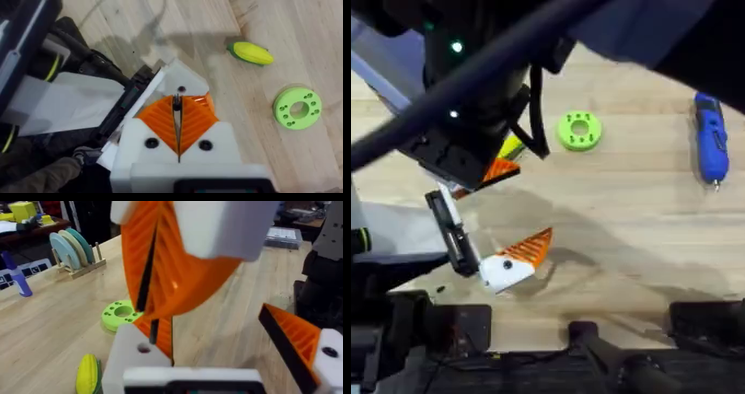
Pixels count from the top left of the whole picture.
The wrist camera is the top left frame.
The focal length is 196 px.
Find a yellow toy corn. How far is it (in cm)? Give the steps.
Pixel: (252, 52)
Edge pixels: (227, 45), (273, 60)
Apparent size = sqrt((273 - 227)^2 + (60 - 45)^2) = 48 px
Actual size: about 9.2 cm
Depth = focal length * actual size / apparent size = 196 * 9.2 / 48 = 37.6 cm
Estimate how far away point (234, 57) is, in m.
0.393
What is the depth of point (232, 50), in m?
0.367
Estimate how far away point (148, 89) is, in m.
0.213
